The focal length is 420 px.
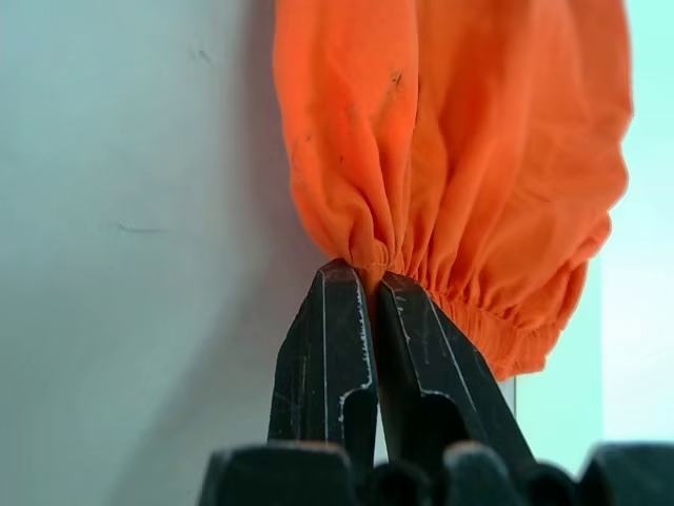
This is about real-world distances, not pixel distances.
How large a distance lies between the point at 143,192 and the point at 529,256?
0.12m

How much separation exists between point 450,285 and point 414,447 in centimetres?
6.4

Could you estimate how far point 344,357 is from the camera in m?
0.06

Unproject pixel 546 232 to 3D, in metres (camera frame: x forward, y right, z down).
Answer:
(0.144, 0.074, -0.007)

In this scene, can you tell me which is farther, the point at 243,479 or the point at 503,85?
the point at 503,85

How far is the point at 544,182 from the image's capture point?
14.5cm

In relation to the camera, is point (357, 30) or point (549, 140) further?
point (549, 140)

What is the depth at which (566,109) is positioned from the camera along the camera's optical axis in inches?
6.09

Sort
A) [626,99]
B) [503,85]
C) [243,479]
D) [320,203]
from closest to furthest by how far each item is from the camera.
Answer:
[243,479], [320,203], [503,85], [626,99]

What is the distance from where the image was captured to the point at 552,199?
14.7 cm

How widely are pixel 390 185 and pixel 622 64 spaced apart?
5.74 inches

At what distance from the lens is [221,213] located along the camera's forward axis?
3.77 inches

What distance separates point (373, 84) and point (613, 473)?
0.273ft

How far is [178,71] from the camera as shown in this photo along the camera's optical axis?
91 millimetres

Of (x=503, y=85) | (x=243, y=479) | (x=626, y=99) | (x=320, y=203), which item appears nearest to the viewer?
(x=243, y=479)

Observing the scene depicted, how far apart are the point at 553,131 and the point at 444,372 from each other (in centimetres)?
12.5

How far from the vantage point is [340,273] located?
80 millimetres

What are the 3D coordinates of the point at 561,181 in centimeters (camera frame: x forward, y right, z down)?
(15.1, 8.4, -2.5)

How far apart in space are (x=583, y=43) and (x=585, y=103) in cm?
2.2

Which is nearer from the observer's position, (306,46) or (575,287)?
(306,46)

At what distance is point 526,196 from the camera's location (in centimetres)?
13.7

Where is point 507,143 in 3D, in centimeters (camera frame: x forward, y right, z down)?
(12.5, 5.3, -3.2)

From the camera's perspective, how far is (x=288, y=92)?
0.09 metres
